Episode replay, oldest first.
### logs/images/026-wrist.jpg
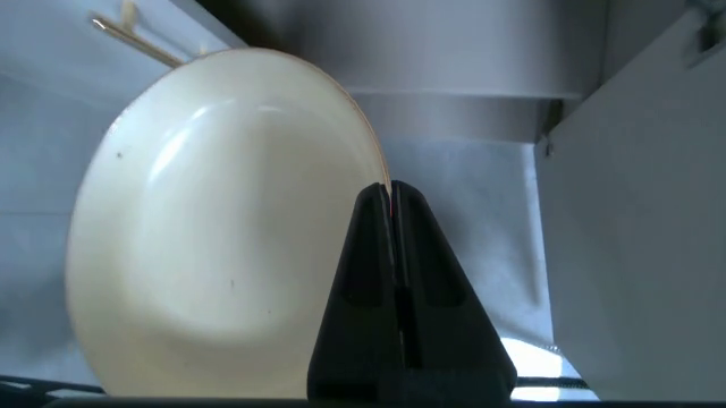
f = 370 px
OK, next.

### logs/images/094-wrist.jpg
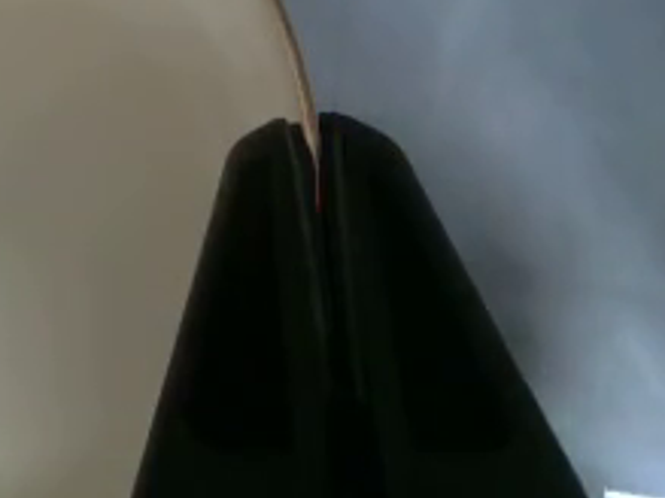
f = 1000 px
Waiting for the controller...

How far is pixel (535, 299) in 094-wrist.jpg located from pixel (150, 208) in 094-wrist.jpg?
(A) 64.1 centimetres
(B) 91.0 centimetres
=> A
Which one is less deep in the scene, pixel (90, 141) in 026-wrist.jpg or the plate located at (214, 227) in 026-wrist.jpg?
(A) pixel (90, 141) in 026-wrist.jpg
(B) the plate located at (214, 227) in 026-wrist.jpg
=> B
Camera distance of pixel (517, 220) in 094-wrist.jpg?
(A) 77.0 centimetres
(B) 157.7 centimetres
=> A
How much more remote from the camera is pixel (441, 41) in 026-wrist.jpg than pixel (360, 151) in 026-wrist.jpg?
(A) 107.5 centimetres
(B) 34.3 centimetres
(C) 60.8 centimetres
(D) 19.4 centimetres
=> B
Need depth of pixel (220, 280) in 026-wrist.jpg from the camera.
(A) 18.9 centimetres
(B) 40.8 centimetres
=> A
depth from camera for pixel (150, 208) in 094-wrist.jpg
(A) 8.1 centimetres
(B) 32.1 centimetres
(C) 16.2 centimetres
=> C
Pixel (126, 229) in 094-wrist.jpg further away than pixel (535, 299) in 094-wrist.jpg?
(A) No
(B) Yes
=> A
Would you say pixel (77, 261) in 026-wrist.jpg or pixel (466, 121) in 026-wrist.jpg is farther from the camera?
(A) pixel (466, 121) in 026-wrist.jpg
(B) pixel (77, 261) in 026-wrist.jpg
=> A
